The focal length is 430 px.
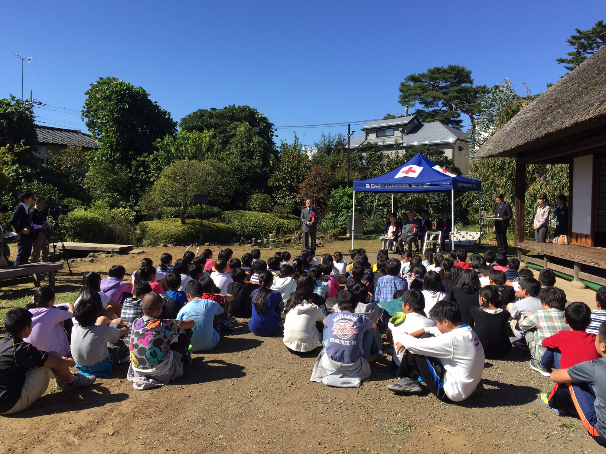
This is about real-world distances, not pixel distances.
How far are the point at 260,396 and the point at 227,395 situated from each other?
0.31 metres

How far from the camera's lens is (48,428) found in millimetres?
3420

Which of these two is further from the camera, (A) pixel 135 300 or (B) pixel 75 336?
(A) pixel 135 300

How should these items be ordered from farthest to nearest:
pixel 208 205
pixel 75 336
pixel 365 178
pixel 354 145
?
pixel 354 145, pixel 365 178, pixel 208 205, pixel 75 336

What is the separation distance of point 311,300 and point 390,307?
40.6 inches

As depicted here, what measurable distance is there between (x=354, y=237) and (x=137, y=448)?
14049mm

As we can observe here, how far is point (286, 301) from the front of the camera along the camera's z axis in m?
5.65

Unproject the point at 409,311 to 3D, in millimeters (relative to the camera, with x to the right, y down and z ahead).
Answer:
(1054, 841, 4230)

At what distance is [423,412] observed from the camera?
3695mm

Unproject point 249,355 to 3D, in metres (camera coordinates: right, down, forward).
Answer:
(-0.63, 1.52, 5.05)

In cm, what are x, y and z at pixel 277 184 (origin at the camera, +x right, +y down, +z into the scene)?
(-132, -217, 2184)

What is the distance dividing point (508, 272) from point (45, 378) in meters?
6.14

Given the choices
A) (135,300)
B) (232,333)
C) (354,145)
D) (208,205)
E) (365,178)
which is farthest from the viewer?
(354,145)

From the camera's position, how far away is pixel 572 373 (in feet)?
10.1

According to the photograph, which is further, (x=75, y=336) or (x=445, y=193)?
(x=445, y=193)

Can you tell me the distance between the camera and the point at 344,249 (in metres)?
14.4

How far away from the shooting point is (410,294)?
13.8 feet

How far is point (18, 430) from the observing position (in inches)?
133

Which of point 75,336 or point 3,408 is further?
point 75,336

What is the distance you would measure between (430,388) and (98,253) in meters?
11.3

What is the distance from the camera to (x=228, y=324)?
19.3ft

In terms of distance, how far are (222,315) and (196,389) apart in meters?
1.87

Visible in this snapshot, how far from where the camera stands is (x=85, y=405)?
12.5 feet
